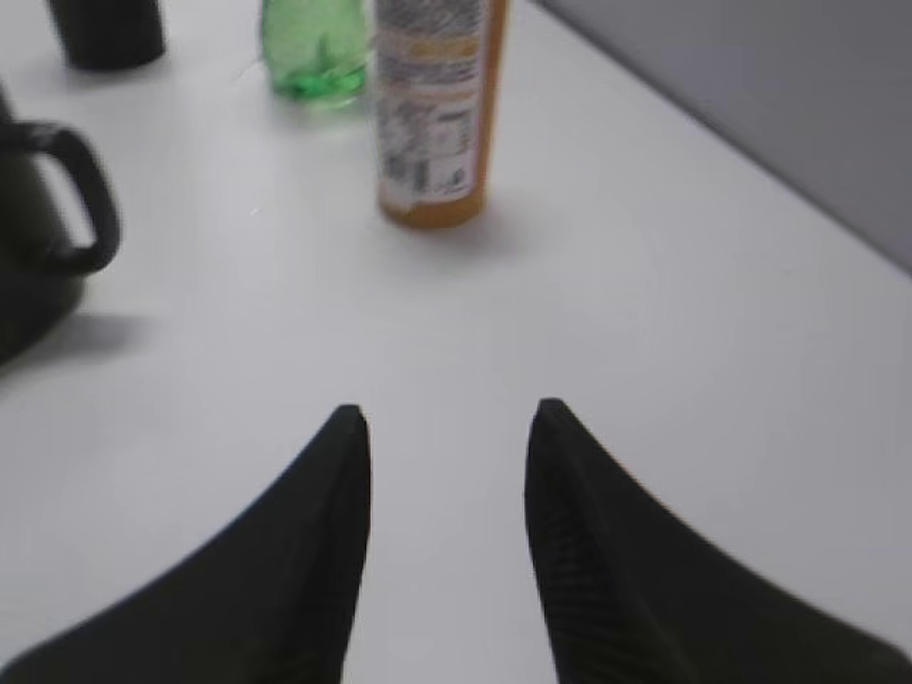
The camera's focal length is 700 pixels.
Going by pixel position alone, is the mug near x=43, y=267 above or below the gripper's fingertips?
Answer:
above
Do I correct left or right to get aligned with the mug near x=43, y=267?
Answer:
left
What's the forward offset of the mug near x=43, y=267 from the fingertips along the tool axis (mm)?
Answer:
122 millimeters
